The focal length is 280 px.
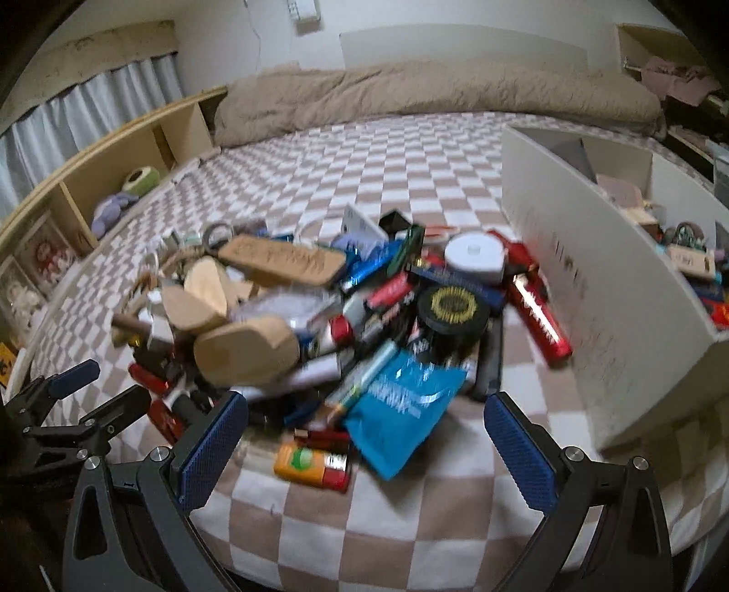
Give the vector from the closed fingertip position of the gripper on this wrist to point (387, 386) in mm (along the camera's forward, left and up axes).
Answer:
(24, -10, -4)

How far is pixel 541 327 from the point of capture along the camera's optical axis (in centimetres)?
17.8

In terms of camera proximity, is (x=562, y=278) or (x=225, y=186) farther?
(x=225, y=186)

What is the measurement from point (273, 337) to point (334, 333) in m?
0.05

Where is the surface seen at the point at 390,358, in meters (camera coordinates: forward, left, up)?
(0.179, -0.015, -0.029)

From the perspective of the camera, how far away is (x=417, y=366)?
6.53 inches

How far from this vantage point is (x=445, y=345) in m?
0.17

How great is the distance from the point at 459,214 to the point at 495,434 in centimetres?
28.5

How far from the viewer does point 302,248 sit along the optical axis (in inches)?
10.30

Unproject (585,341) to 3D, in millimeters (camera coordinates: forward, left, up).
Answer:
(144, -143, -19)

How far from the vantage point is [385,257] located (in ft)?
0.79

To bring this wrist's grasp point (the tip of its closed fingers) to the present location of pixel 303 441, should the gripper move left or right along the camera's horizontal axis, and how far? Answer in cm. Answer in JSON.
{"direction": "left", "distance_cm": 3.9}

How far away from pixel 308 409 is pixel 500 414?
0.412ft

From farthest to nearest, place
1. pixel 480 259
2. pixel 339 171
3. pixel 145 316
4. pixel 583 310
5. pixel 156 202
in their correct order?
pixel 156 202 > pixel 339 171 > pixel 145 316 > pixel 480 259 > pixel 583 310

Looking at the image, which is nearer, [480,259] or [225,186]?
[480,259]

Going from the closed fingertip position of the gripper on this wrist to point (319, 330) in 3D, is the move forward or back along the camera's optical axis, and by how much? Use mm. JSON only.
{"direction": "forward", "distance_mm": 62}

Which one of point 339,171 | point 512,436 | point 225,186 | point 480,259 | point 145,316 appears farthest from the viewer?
point 225,186

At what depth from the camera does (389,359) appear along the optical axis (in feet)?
0.59

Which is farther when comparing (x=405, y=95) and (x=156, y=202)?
(x=405, y=95)

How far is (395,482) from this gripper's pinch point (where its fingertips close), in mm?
62

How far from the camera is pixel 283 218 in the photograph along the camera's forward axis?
0.40 metres

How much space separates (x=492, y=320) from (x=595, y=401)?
0.322 ft

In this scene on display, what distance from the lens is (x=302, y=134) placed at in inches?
32.10

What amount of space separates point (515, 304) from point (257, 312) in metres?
0.20

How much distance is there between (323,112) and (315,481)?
1.07 meters

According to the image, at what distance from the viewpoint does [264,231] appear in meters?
0.36

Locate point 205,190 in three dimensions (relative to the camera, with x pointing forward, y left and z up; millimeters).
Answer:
(611, 433, 330)
